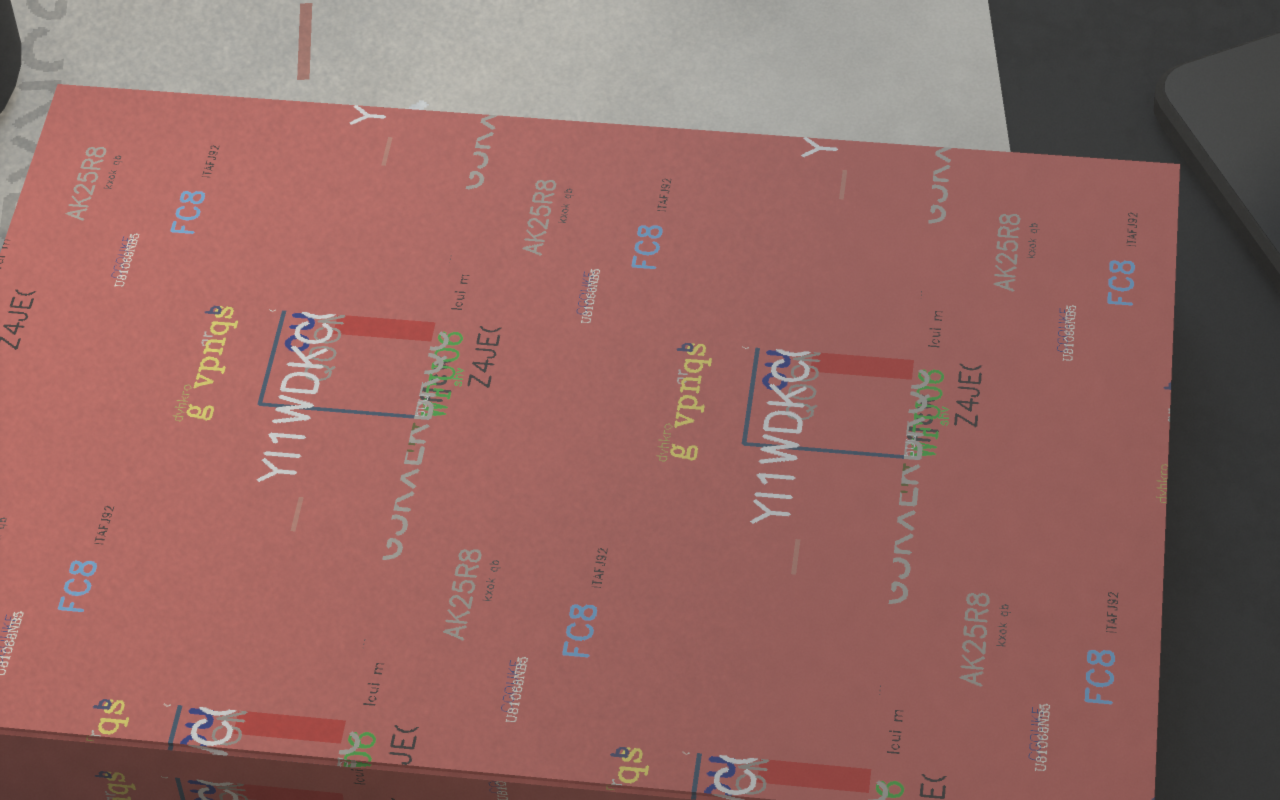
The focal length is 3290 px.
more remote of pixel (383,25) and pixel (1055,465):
Pixel (383,25).
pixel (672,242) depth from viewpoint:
69 centimeters.
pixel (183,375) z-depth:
67 centimeters.
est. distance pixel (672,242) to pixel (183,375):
11 centimeters.
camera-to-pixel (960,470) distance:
65 centimeters.
